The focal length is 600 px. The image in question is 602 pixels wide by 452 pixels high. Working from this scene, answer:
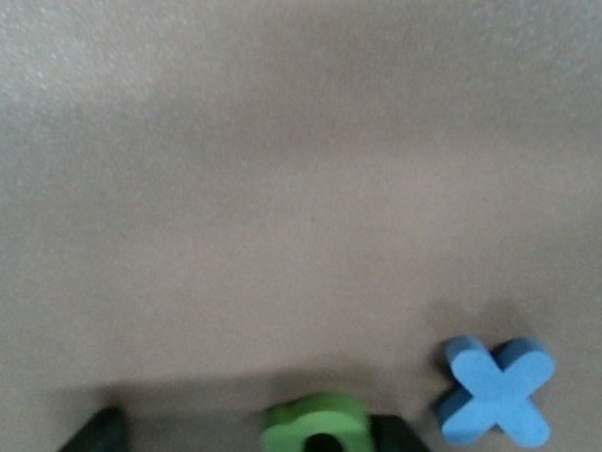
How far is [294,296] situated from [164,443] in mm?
51

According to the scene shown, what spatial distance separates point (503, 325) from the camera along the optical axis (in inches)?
5.40

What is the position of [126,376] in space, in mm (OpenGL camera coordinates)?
(-42, -36, -144)

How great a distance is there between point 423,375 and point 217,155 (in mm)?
69

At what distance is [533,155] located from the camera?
4.99 inches

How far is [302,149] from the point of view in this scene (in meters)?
0.128

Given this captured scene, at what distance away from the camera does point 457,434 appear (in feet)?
0.450

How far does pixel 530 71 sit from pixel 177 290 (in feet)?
0.293

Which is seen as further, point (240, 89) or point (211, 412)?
point (211, 412)

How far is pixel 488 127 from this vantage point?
0.126 meters

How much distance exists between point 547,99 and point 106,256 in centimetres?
10.1

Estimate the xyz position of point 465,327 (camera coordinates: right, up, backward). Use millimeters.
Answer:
(37, -23, -138)

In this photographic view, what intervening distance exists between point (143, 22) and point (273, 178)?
1.65 inches

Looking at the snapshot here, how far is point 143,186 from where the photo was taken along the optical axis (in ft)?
0.431

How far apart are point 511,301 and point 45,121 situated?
11.0 cm

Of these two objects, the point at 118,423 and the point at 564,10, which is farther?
the point at 118,423

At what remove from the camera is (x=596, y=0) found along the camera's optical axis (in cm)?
11.8

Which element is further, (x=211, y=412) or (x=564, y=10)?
(x=211, y=412)

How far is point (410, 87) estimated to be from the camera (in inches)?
4.88

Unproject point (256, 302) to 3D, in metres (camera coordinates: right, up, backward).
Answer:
(-0.010, -0.018, -0.138)

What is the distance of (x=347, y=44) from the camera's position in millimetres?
122
